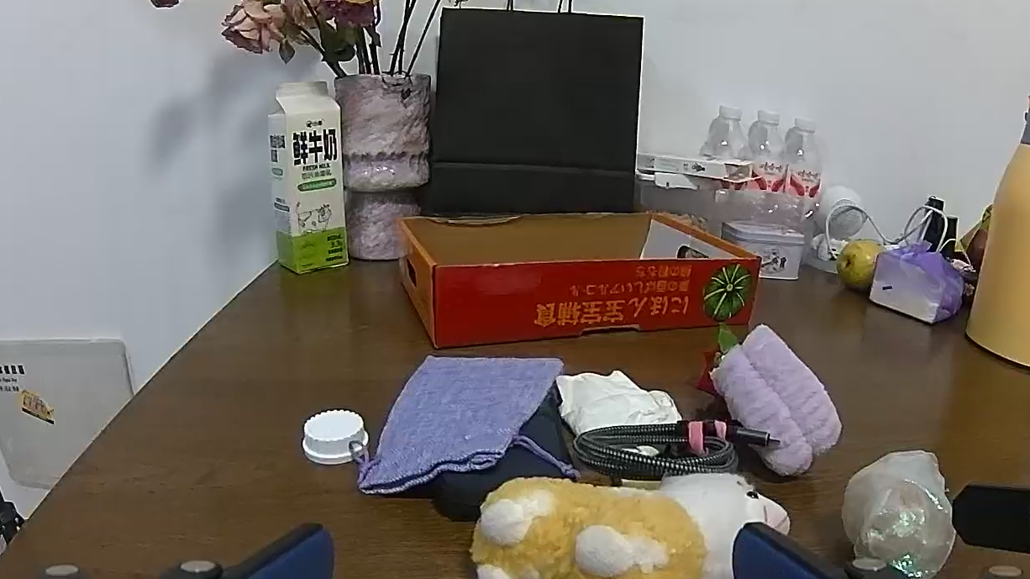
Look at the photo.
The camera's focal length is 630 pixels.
Question: In terms of actual size, which is smaller: the lilac fluffy cloth seen at (768, 387) or the white bottle cap seen at (333, 437)?
Answer: the white bottle cap

Question: Reply with right or left: which side of the white bottle cap seen at (333, 437) is the yellow-and-white plush toy on in the image?
Answer: right

Question: If someone dragged the white bottle cap seen at (333, 437) to the yellow-and-white plush toy, would that drag bring the object closer to the camera or farther from it?
Answer: closer

Question: For the lilac fluffy cloth seen at (768, 387) to reach the yellow-and-white plush toy, which depth direction relative to the camera is needed: farther or closer?
Answer: closer

Question: In this wrist photo, which way must the lilac fluffy cloth seen at (768, 387) be shifted sideways to sit at the horizontal centre?
Answer: left

Question: In the wrist camera image, which vertical direction is the white bottle cap seen at (333, 437) from the yellow-and-white plush toy? Reply with down or up.
Answer: up

Question: As seen in the frame, should the lilac fluffy cloth seen at (768, 387) be carried up or down to reach the yellow-and-white plush toy?
Answer: down

